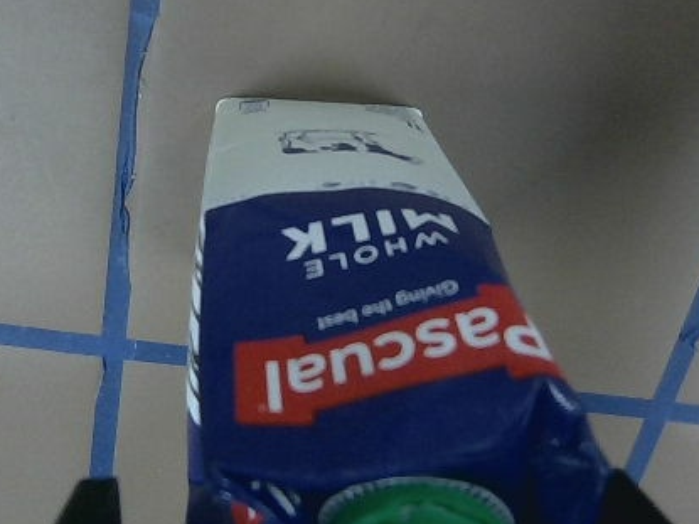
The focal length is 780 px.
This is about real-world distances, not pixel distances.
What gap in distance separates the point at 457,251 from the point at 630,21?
0.164 meters

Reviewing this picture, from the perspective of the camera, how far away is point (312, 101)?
27.1cm

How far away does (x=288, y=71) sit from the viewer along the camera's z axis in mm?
273

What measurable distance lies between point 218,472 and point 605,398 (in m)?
0.265

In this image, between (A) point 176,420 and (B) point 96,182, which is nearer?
(B) point 96,182

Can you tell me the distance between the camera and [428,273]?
6.00 inches

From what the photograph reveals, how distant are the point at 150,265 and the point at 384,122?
0.375ft

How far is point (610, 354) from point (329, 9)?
0.619ft

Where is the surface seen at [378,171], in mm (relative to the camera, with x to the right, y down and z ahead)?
(7, -23, 193)

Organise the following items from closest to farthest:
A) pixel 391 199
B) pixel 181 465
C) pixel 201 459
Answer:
pixel 201 459 < pixel 391 199 < pixel 181 465

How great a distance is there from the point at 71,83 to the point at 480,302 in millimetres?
187

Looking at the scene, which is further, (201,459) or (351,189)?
(351,189)

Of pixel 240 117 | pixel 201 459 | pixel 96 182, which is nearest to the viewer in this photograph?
pixel 201 459

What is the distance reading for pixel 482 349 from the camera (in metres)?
0.136

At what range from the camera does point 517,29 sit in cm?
27.4

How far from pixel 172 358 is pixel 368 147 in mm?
154

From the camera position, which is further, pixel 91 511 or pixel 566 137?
pixel 566 137

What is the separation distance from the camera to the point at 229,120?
24.8 centimetres

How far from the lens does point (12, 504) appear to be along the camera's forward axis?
13.84 inches

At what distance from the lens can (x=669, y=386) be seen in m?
0.353

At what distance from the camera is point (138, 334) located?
0.317m

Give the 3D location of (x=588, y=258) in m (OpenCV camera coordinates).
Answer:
(0.095, -0.002, 0.319)

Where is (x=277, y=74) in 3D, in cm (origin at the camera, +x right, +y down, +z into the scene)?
(-2.6, -6.7, 27.3)
